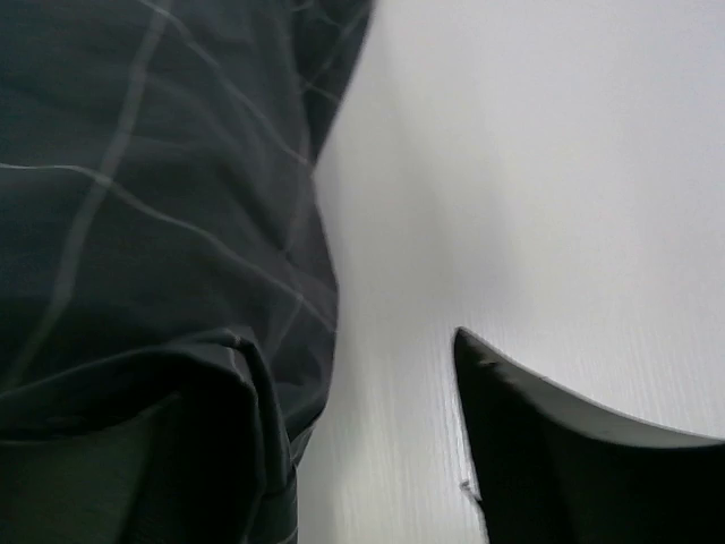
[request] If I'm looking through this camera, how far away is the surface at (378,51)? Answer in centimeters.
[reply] 34.5cm
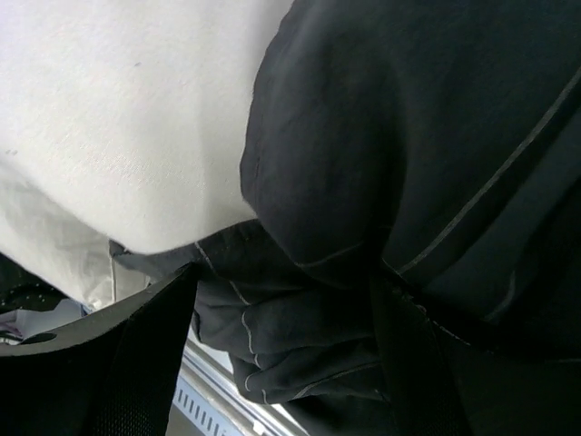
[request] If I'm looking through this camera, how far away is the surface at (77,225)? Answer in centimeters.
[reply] 32.8cm
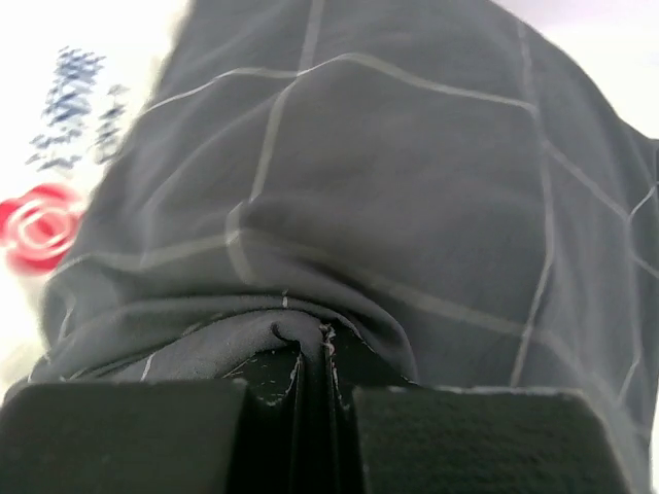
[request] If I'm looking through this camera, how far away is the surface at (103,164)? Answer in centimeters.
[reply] 20.9cm
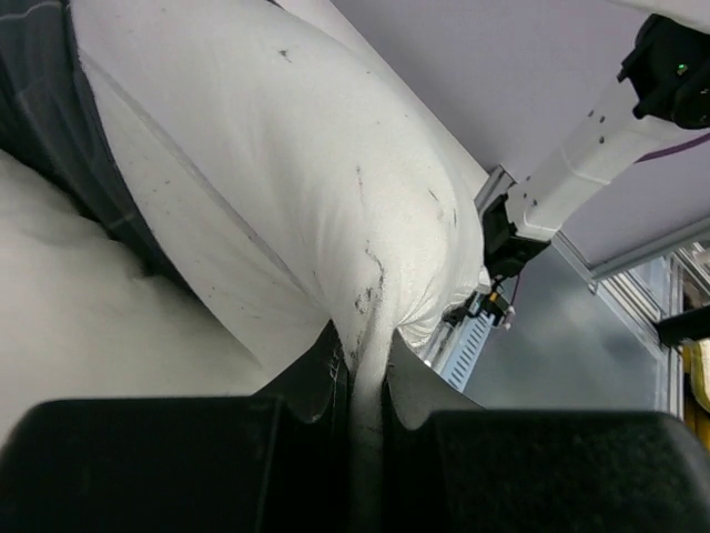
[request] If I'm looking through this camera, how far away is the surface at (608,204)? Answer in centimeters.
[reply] 79.7cm
